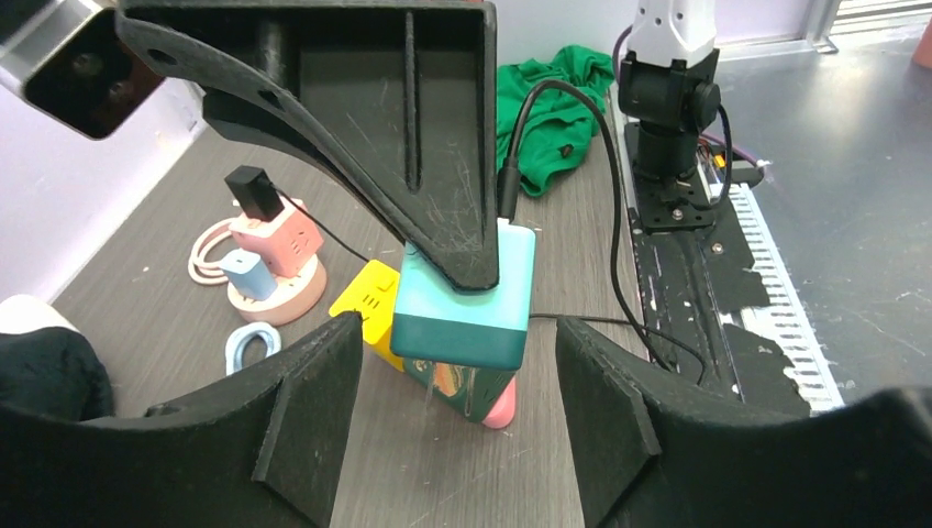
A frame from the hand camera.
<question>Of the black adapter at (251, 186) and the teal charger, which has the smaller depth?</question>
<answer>the teal charger</answer>
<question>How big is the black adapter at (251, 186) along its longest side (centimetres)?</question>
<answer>5.7 cm</answer>
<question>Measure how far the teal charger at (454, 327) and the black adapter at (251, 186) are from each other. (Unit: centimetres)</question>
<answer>37.7 cm</answer>
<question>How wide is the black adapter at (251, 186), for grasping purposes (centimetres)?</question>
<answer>3.9 cm</answer>
